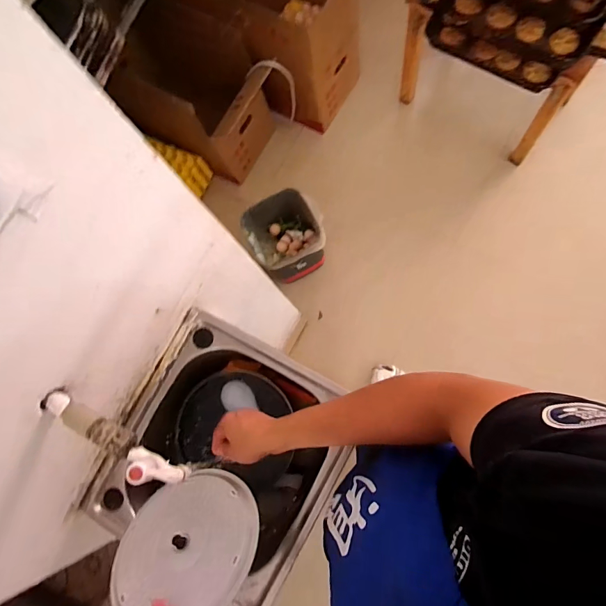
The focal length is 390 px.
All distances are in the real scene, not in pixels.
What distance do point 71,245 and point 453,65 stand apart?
1.648 metres

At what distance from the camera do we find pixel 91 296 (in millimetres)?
511

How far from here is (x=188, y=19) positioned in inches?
61.55

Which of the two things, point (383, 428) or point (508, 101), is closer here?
point (383, 428)

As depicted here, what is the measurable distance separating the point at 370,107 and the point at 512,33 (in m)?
0.646

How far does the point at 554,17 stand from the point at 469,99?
63.2 centimetres

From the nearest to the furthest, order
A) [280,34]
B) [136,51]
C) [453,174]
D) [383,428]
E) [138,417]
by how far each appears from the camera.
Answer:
[383,428]
[138,417]
[280,34]
[136,51]
[453,174]

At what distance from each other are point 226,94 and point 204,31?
9.87 inches

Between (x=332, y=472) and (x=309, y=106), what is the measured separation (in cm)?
135.9

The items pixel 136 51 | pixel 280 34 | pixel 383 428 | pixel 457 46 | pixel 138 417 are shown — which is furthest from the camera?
pixel 136 51

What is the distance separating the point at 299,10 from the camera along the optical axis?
1513mm

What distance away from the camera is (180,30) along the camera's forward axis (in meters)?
1.567

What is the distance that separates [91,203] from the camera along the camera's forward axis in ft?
1.501

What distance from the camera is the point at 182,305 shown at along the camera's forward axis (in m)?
0.710

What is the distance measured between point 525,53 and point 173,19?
1200 millimetres

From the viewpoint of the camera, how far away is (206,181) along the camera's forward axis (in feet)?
5.302

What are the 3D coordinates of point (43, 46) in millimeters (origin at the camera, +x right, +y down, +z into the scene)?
(-214, -209, 356)

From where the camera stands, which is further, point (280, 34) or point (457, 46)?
point (280, 34)

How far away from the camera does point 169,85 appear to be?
166.6cm

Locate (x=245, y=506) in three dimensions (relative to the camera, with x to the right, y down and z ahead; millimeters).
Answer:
(-81, 290, 533)

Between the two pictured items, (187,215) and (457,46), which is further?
(457,46)

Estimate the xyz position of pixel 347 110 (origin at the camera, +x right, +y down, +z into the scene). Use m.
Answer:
(0.184, -0.762, 1.636)

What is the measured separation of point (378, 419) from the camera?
18.12 inches
